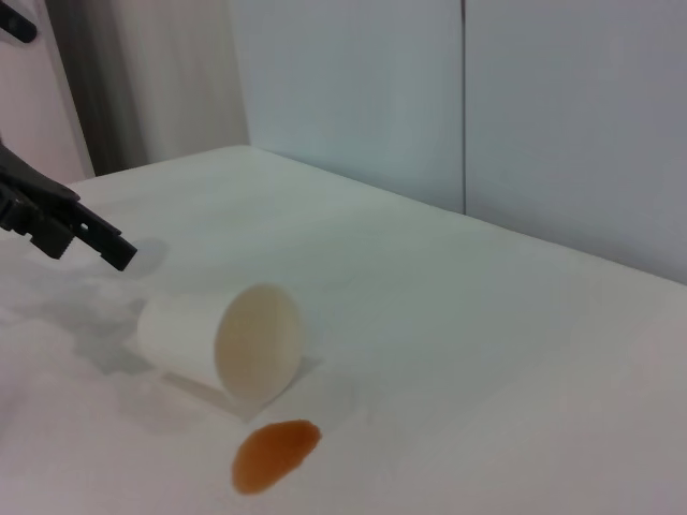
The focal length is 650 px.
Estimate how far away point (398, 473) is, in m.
0.328
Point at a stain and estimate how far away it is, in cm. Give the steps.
Location: (277, 447)
Edge pixels: (233, 480), (311, 423)
Size in the image = sqrt((311 - 233)**2 + (480 - 423)**2) = 97 px
True size ~ 5.4 cm
Distance from the camera = focal length * true size / size in the image = 650 * 5.4 / 97 = 36.2 cm
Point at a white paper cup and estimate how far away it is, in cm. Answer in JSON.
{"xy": [189, 346], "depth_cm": 36.3}
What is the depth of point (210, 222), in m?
0.678
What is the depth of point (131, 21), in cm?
136.4
